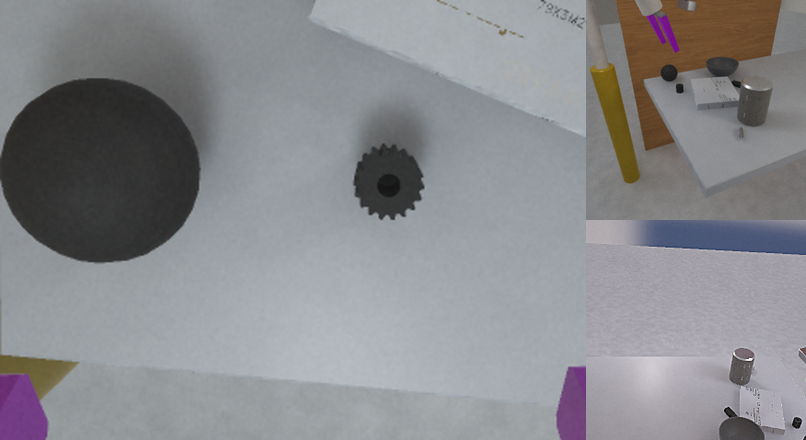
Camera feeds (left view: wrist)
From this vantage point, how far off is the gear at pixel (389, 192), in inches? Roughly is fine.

Depth: 9 inches.

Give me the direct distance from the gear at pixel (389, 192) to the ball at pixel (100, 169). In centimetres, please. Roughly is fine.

Best guess: 9 centimetres.

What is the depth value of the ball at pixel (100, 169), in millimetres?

Approximately 190 millimetres.

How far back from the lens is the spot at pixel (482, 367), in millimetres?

Roughly 249 millimetres.

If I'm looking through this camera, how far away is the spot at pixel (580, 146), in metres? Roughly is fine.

Maybe 0.23 metres.

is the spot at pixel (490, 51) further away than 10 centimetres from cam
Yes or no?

Yes.

